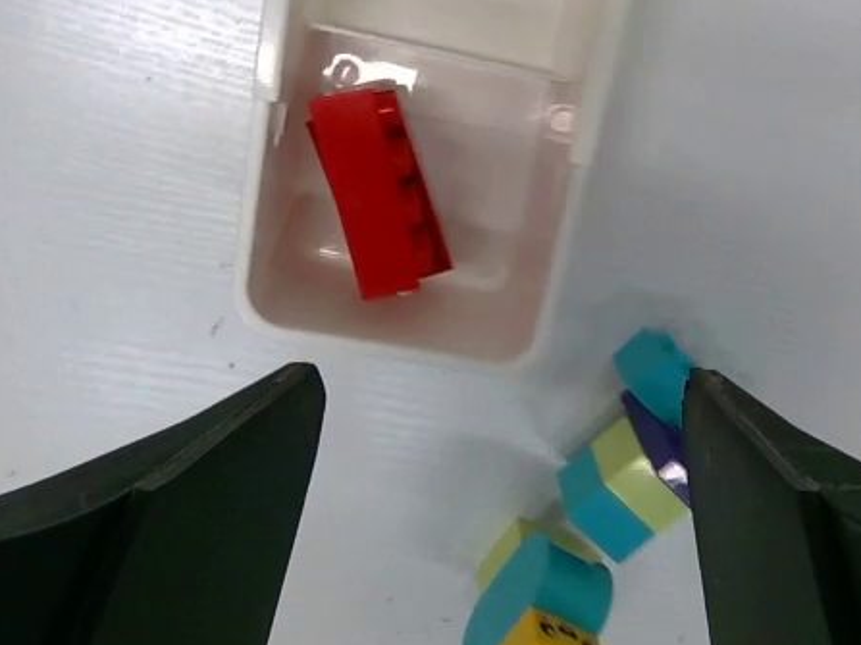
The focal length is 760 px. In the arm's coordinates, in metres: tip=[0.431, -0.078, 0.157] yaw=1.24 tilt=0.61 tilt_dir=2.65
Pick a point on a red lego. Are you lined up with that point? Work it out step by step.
Red lego: at (380, 193)
Where the gripper would land if lowered straight down: (462, 235)
Error right in the image: about -0.026 m
Error up in the image: about 0.025 m
Image right, in the arm's axes = (cos(yaw), sin(yaw)) = (cos(1.24), sin(1.24)) = (0.325, 0.946)
Image up, in the arm's axes = (-sin(yaw), cos(yaw)) = (-0.946, 0.325)
Move = error right * image right + error up * image up = -0.026 * (0.325, 0.946) + 0.025 * (-0.946, 0.325) = (-0.032, -0.016) m
New position = tip + move = (0.431, -0.078) + (-0.032, -0.016) = (0.399, -0.094) m
Length of the move = sqrt((-0.032)^2 + (-0.016)^2) = 0.036 m
Lined up (within 0.02 m)? 0.036 >= 0.02, so no
